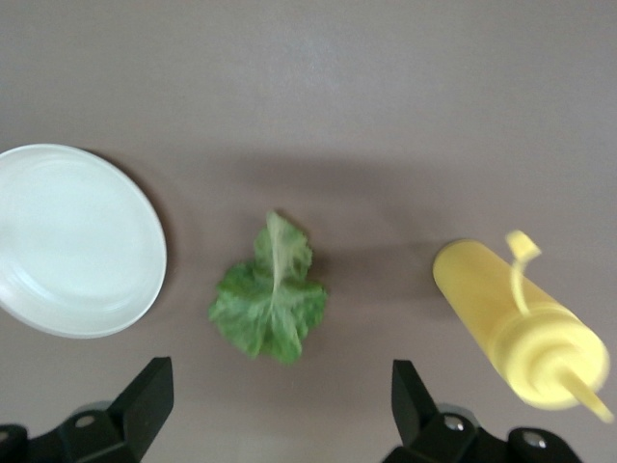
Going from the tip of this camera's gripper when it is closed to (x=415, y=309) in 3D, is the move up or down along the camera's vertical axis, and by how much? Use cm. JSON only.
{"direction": "down", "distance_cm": 2.3}

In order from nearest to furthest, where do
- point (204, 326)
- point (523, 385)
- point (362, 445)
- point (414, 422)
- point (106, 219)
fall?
point (414, 422) → point (523, 385) → point (106, 219) → point (204, 326) → point (362, 445)

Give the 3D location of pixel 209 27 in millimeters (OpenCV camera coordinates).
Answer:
(-90, -183, 329)

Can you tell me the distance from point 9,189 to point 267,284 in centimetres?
26.8

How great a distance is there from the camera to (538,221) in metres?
0.375

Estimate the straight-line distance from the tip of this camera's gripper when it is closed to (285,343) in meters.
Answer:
0.244

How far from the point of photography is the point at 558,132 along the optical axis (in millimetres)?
350

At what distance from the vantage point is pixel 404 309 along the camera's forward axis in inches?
16.02

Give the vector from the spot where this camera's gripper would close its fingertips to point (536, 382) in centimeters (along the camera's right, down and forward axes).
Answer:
(15.2, 3.4, 6.7)

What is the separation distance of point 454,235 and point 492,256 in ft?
0.155

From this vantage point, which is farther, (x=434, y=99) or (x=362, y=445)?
(x=362, y=445)

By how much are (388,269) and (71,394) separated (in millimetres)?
406

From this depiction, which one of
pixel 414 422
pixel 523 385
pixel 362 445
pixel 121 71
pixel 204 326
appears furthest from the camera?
pixel 362 445

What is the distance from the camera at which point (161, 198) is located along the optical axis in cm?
37.4

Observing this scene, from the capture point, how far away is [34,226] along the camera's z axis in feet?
1.240

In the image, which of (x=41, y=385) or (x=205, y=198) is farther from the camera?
(x=41, y=385)

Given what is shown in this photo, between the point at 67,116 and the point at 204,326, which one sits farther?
the point at 204,326

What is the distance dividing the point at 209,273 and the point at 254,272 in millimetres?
52

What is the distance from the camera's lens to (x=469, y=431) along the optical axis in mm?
100

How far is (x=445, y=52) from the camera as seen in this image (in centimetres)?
33.1

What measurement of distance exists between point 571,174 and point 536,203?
41 mm

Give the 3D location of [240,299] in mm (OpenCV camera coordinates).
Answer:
(-72, 68, 382)

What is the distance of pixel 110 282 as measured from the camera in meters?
0.396

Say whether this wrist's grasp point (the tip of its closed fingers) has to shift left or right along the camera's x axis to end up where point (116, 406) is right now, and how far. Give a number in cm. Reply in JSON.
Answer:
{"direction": "left", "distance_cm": 4.9}

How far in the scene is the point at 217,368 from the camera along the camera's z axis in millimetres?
434

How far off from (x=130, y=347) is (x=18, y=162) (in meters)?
0.224

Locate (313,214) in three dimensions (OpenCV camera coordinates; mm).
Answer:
(3, -19, 377)
